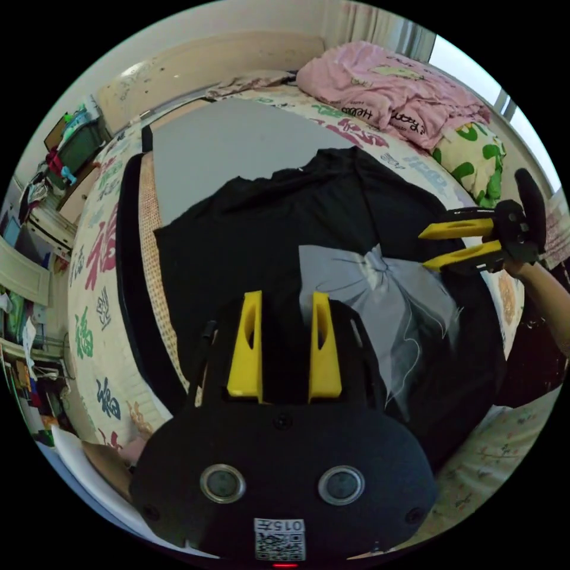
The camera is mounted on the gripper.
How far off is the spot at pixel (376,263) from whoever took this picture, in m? Along the camera's viewing axis, the spot at pixel (376,263) is 0.247 m out.
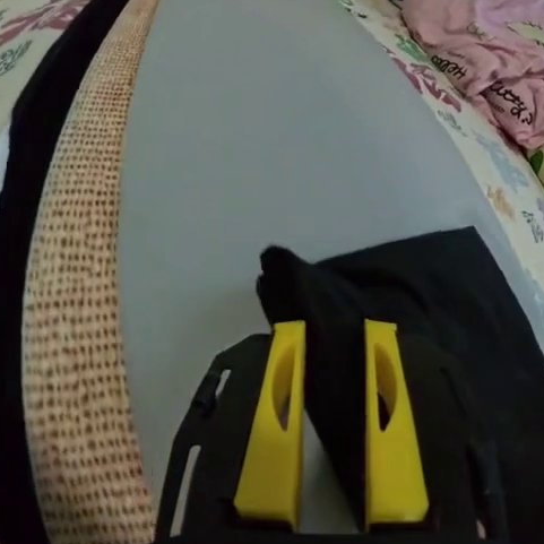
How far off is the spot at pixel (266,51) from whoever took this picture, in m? Along the camera's viewing axis, the spot at pixel (266,51) is 0.473 m out.
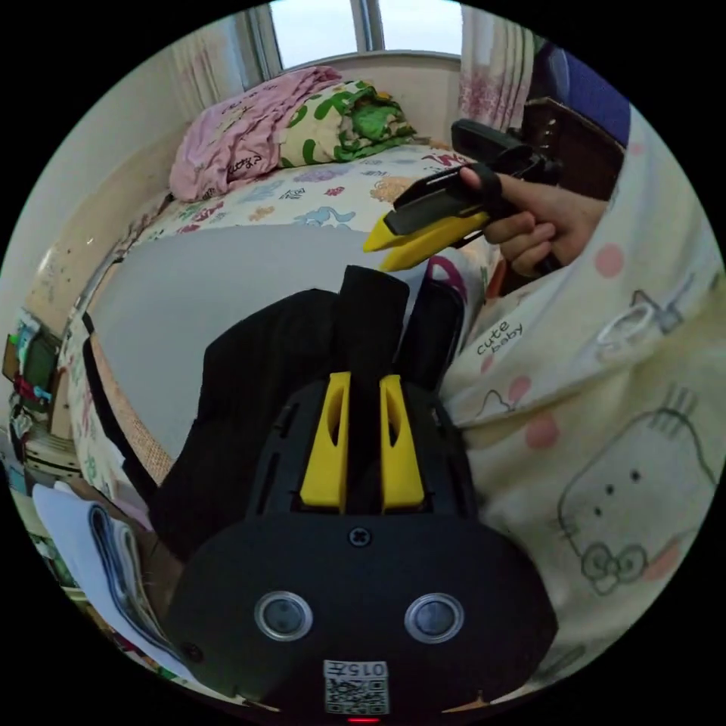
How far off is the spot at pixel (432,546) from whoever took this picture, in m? Along the camera's viewing axis, the spot at pixel (432,546) is 0.043 m out.
